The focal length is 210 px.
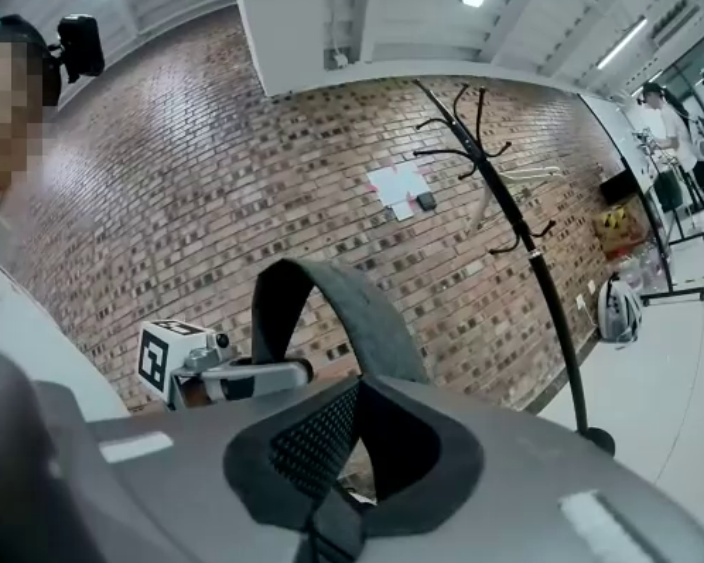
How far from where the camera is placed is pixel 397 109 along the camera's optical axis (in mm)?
1142

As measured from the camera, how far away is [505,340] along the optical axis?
0.98 meters

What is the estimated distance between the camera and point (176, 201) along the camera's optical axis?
969mm

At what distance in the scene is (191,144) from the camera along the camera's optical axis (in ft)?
3.35

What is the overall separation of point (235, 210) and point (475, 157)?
1095 mm

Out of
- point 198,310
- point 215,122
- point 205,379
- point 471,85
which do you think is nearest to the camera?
point 205,379

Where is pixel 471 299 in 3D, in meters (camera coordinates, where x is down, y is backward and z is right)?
(0.095, -1.000, 0.610)

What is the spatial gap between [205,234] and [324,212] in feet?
2.02

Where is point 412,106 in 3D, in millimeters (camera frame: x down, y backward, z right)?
(-1178, -1154, 392)

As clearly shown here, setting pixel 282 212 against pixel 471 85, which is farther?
pixel 471 85

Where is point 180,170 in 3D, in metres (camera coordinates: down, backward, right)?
(-0.644, -0.994, -1.030)

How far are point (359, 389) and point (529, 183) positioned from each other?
894 millimetres

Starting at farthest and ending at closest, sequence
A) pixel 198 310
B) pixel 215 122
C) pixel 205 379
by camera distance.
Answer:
pixel 215 122, pixel 198 310, pixel 205 379

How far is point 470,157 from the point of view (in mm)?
639

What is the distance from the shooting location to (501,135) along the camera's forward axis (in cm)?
118.5

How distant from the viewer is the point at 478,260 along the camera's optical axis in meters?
1.03

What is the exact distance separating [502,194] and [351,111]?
1066 millimetres

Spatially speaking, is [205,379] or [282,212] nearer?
[205,379]

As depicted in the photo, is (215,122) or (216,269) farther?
(215,122)

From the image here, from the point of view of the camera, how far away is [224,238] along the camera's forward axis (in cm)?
96.2

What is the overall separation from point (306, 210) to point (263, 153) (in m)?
0.45

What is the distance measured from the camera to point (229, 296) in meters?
0.93

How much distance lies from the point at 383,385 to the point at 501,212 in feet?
4.61
